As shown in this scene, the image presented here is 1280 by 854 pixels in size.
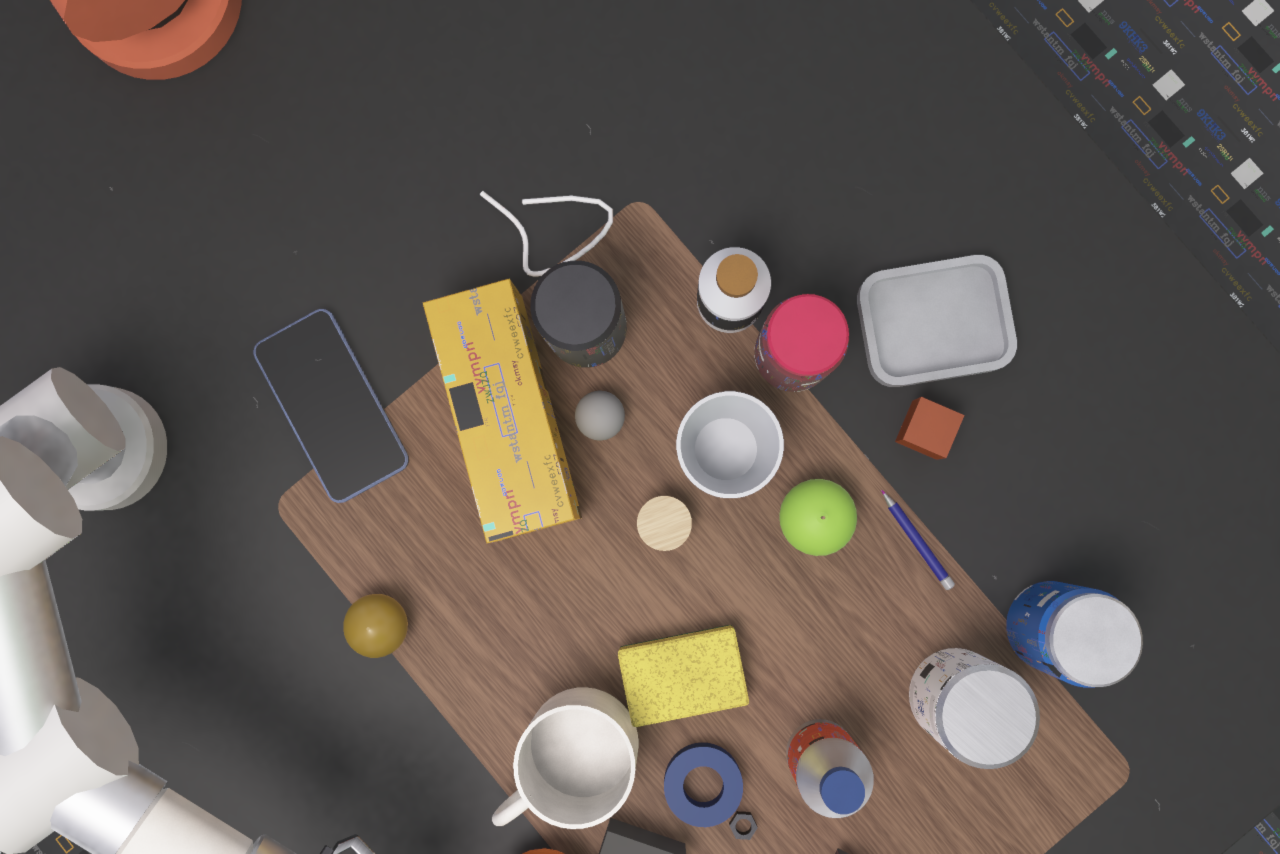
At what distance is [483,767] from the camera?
101.5 cm

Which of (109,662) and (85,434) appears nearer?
(85,434)

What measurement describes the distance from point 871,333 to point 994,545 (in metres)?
0.197

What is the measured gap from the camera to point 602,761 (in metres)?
1.009

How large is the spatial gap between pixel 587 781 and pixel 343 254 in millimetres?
472

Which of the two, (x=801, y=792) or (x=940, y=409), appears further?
(x=940, y=409)

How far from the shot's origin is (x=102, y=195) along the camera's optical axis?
41.42 inches

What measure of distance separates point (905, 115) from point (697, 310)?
235 mm

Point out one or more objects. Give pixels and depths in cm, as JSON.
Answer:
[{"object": "ball", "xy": [375, 625], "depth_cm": 97.5}]

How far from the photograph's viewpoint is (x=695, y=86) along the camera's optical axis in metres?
1.045

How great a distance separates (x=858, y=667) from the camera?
1012 millimetres

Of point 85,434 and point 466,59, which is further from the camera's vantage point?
point 466,59

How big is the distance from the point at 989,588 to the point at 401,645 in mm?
475

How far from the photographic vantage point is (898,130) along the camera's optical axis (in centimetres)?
103.8

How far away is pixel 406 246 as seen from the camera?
1.043 m

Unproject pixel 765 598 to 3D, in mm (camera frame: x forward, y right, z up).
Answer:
(1017, 101, -138)

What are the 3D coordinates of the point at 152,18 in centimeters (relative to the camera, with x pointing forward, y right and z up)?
(97.3, -37.5, 31.4)

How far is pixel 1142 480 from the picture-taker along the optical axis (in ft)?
3.333
